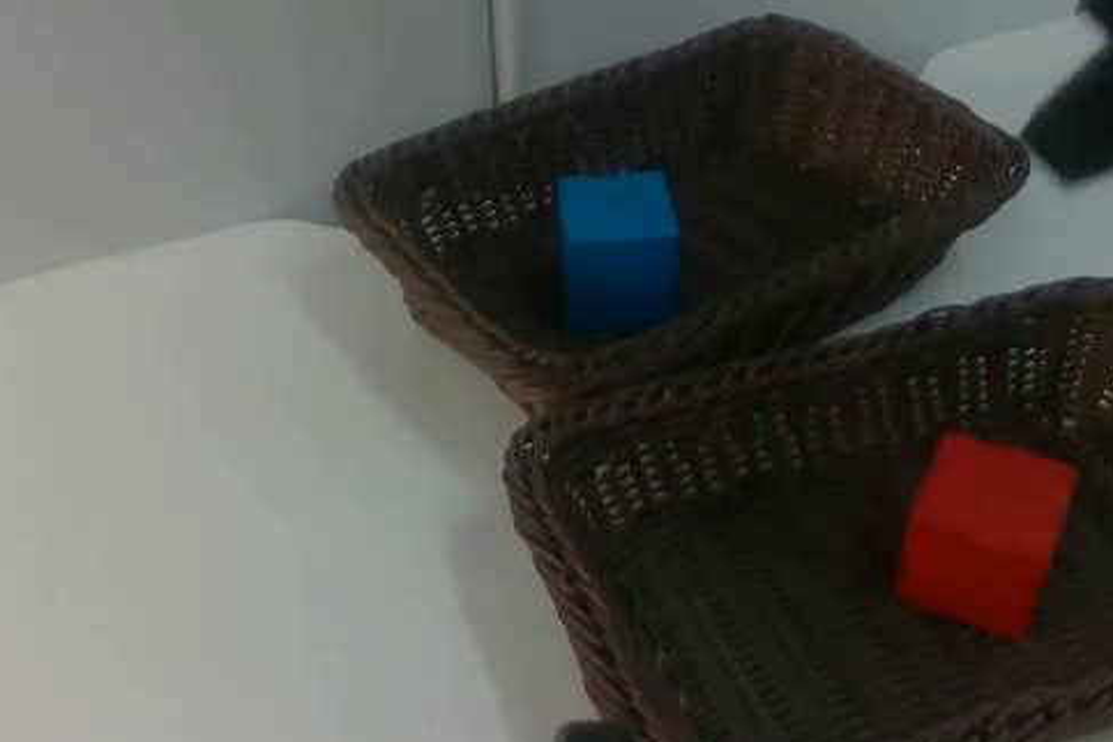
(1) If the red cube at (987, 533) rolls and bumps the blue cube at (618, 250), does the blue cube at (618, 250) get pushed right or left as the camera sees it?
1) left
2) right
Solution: 1)
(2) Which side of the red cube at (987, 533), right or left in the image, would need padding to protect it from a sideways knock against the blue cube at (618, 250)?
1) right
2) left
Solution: 2)
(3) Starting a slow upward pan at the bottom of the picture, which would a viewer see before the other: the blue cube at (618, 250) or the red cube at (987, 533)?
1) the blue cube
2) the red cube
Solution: 2)
